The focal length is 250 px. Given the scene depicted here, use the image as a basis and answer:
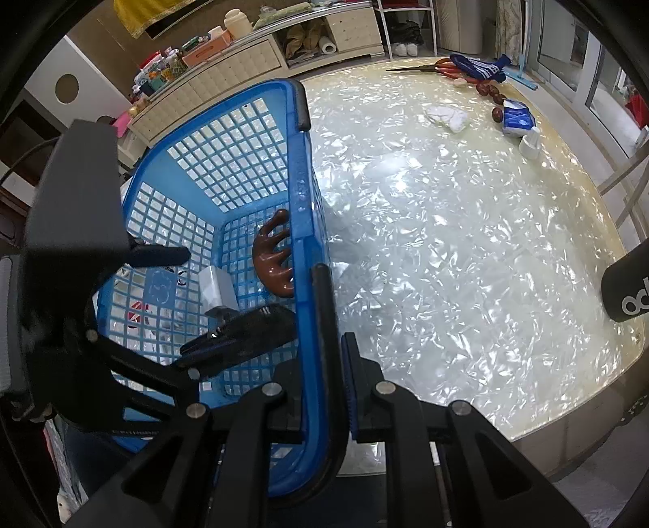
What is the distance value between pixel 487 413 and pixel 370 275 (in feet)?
0.55

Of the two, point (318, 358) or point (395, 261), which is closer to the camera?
point (318, 358)

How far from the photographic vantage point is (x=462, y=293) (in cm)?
19.5

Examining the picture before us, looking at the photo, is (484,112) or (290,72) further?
(290,72)

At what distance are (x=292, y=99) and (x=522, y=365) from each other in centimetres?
27.5

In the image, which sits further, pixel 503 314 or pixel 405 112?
pixel 405 112

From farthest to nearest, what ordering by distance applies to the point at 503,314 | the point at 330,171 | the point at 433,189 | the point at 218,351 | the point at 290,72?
the point at 290,72, the point at 330,171, the point at 433,189, the point at 503,314, the point at 218,351

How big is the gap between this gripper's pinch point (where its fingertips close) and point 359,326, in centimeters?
8.8

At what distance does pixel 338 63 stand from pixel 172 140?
1.57 meters

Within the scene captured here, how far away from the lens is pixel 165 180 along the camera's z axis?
20.2 centimetres

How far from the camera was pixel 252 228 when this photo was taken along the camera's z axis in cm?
27.6

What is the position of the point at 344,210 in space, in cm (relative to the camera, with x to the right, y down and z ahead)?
(1.8, -6.9, 25.4)

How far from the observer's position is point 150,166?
0.18 metres

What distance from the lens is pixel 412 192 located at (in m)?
0.24

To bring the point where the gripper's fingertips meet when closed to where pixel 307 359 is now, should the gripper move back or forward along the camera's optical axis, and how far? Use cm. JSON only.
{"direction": "back", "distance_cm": 4.6}

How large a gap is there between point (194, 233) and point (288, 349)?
0.16 m

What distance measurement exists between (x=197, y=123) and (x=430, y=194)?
24.3 centimetres

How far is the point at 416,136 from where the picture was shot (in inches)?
10.34

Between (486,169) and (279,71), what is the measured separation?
1.54 metres

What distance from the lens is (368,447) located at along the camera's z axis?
0.572 ft

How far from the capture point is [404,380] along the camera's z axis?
7.35 inches

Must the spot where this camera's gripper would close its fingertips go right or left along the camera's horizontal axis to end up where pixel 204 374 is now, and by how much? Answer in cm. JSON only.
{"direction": "left", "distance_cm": 7.3}

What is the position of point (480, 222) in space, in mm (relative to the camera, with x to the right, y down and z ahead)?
(151, -54, 209)

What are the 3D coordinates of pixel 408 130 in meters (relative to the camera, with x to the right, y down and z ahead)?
(0.104, -0.189, 0.269)

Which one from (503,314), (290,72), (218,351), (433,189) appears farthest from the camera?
(290,72)

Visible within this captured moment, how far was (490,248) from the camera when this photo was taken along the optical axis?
19.9cm

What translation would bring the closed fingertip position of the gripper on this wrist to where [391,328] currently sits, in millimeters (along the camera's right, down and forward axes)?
(54, 7, 75)
